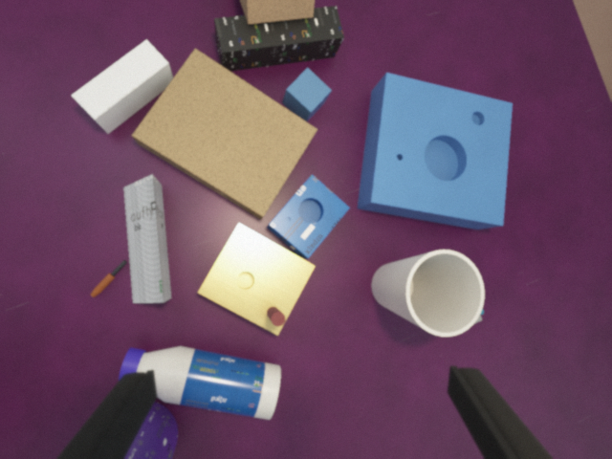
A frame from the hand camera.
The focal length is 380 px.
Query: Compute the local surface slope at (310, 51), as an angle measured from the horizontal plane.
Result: around 90°
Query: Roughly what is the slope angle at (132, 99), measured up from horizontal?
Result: around 90°
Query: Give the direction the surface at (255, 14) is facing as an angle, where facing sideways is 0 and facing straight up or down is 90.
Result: around 23°
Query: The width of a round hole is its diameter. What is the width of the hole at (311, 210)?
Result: around 3 cm
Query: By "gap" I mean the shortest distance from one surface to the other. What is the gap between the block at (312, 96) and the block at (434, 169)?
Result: around 5 cm
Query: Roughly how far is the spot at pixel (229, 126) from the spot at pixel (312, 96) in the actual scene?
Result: around 9 cm
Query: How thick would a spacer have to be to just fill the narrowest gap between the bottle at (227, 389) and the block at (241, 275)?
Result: around 3 cm
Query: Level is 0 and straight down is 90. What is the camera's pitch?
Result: around 78°
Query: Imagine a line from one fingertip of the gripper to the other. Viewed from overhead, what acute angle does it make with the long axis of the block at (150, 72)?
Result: around 44°
